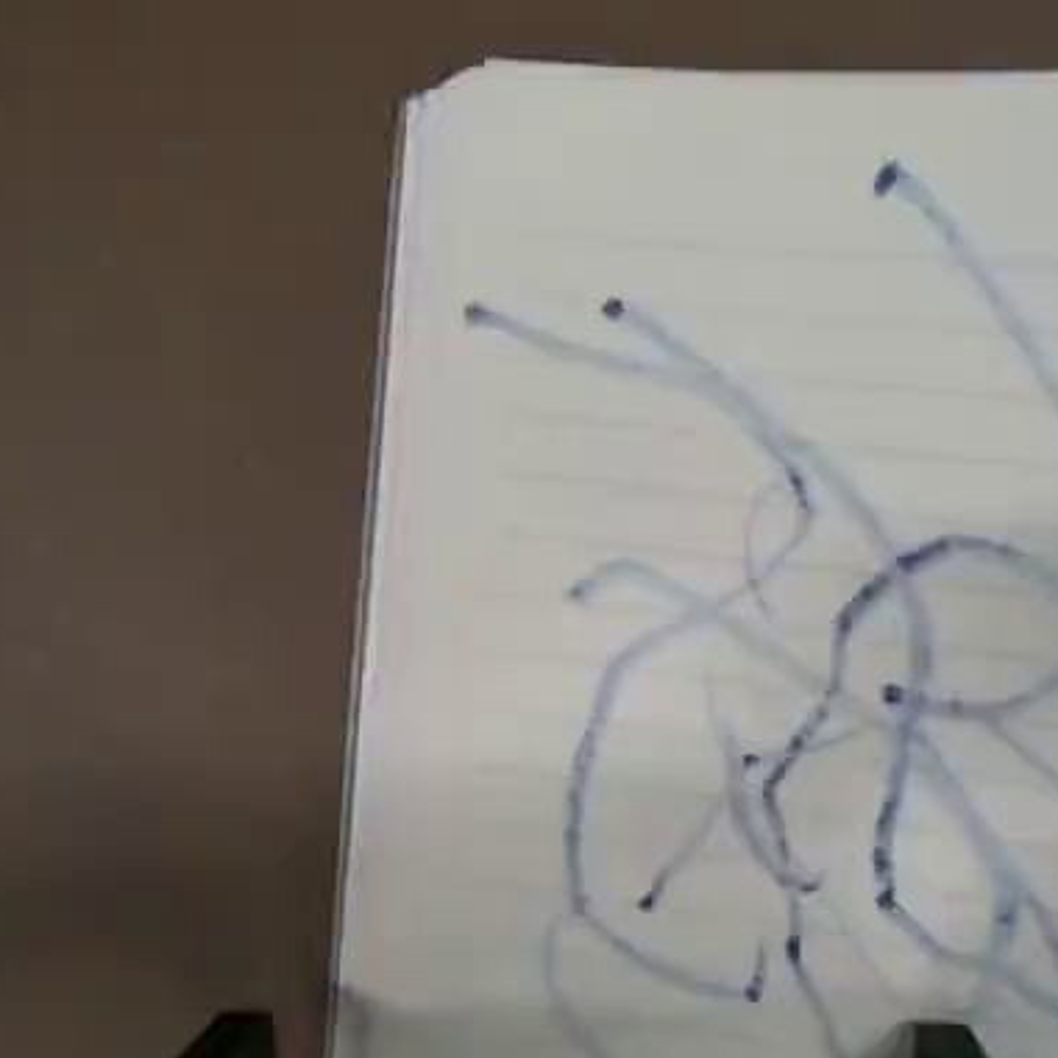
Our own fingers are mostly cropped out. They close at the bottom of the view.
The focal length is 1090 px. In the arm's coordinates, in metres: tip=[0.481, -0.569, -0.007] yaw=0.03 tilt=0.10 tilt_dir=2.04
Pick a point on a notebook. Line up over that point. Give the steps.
Notebook: at (959, 558)
Going straight down, the gripper lands at: (599, 1034)
Gap right in the image ≈ 0.047 m
Gap up in the image ≈ 0.068 m
Image right, in the arm's axes = (cos(yaw), sin(yaw)) = (cos(0.03), sin(0.03)) = (1.000, 0.030)
Image up, in the arm's axes = (-sin(yaw), cos(yaw)) = (-0.030, 1.000)
Move = gap right × image right + gap up × image up = 0.047 × (1.000, 0.030) + 0.068 × (-0.030, 1.000) = (0.045, 0.069) m
Goal = tip + move = (0.481, -0.569) + (0.045, 0.069) = (0.526, -0.500) m
Length of the move = √(0.045² + 0.069²) = 0.082 m
Lined up already (within 0.02 m)? 0.082 ≥ 0.02, so no
